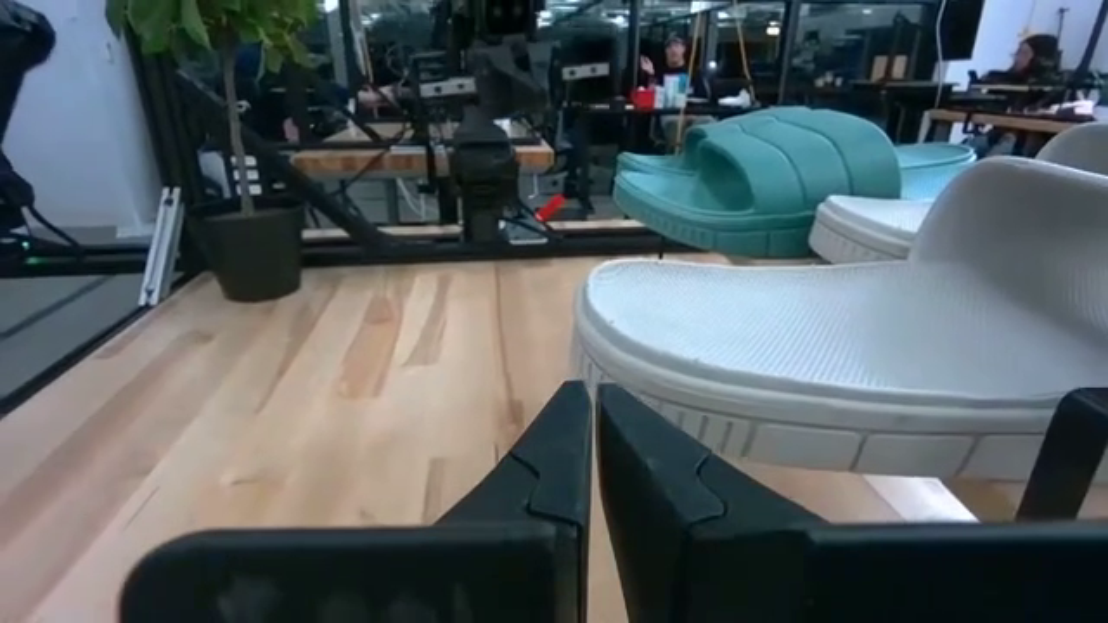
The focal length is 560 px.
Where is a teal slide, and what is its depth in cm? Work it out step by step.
Pixel: (733, 198)
Edge pixels: (617, 182), (921, 182)
Span in pixels = 921 - 617 = 304 px
Real span ≈ 18.6 cm
Distance from the camera = focal length × real span / span in pixels = 560 × 18.6 / 304 = 34.3 cm
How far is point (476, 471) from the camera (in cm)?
36.1
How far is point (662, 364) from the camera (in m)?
0.136
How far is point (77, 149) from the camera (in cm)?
272.3
